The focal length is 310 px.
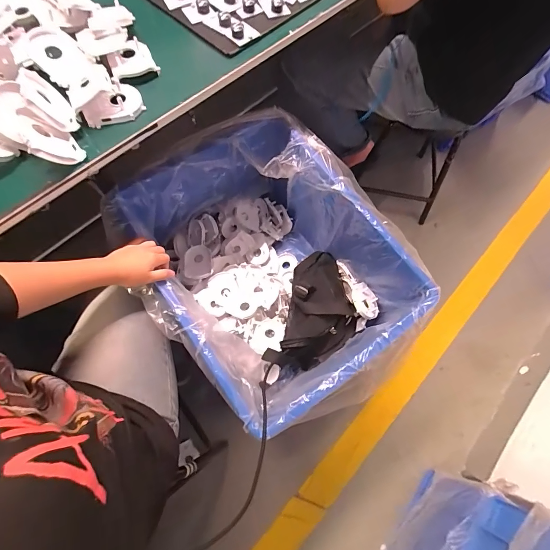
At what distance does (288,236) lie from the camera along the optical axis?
0.892m

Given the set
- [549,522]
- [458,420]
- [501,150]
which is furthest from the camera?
[501,150]

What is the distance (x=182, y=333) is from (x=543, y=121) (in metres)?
1.694

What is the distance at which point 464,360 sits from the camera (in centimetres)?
112.2

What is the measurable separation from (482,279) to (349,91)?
0.804m

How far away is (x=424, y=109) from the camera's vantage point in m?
0.752

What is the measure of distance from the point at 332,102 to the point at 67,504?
0.943m

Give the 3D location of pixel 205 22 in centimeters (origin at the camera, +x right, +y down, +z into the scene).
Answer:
(-11.7, -42.4, 52.8)

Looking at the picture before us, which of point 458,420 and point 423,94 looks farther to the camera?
point 458,420

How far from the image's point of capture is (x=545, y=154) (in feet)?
4.244

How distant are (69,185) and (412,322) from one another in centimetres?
57.4

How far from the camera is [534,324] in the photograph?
1095mm

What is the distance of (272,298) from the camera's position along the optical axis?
741 millimetres

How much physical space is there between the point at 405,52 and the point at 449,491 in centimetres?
106.0

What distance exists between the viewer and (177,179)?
64.8 centimetres

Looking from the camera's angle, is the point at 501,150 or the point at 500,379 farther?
the point at 501,150

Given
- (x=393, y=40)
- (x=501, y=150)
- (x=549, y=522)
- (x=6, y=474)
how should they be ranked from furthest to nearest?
(x=501, y=150), (x=393, y=40), (x=549, y=522), (x=6, y=474)

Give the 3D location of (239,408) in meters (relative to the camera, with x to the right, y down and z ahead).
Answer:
(-0.055, 0.205, 0.485)

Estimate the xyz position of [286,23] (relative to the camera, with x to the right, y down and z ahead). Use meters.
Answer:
(0.020, -0.435, 0.543)

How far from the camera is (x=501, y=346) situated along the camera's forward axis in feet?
3.582

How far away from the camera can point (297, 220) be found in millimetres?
863

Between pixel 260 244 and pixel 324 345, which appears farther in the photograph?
pixel 260 244

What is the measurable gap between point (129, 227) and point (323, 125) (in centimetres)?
64.5
